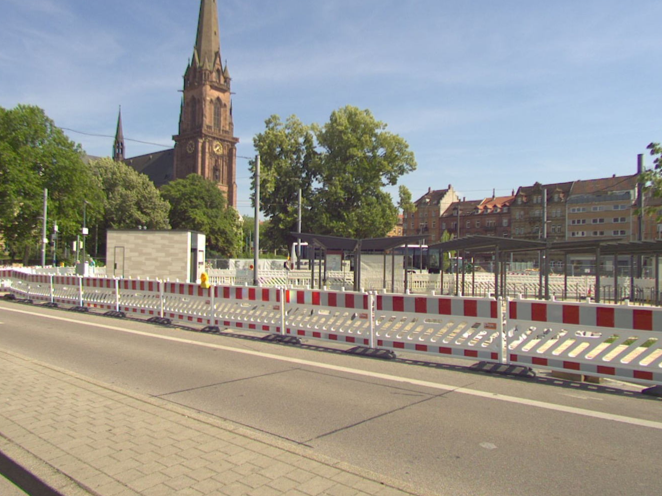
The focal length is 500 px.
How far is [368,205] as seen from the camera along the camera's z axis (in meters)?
60.8

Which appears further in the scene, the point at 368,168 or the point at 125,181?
the point at 125,181

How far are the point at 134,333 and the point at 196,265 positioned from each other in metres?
12.1

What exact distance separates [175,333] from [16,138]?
59090mm

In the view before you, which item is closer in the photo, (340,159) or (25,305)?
(25,305)

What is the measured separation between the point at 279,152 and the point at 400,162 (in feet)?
56.6

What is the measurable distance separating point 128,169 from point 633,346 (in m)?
71.5

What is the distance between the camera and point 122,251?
2118 cm

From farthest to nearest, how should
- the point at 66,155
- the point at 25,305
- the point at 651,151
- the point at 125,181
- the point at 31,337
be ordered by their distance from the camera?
the point at 125,181, the point at 66,155, the point at 25,305, the point at 651,151, the point at 31,337

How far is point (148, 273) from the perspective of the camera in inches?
830

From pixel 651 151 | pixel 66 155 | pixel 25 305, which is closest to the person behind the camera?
pixel 651 151

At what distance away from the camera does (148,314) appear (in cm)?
1305

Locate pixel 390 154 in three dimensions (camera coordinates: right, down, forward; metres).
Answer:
(6.77, -10.59, 58.86)

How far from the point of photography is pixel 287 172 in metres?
61.5

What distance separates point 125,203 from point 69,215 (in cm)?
875

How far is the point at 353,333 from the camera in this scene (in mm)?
11382

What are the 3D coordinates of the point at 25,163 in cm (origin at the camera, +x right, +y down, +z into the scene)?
(-3778, -1023, 5882)

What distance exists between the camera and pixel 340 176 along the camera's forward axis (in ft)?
193

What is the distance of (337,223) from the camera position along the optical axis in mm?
59299

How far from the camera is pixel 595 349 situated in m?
9.70

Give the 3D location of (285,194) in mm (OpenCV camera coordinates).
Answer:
(-5569, -6312, 59833)

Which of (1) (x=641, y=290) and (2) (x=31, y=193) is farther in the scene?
(2) (x=31, y=193)

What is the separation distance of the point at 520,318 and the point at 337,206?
54.4 metres
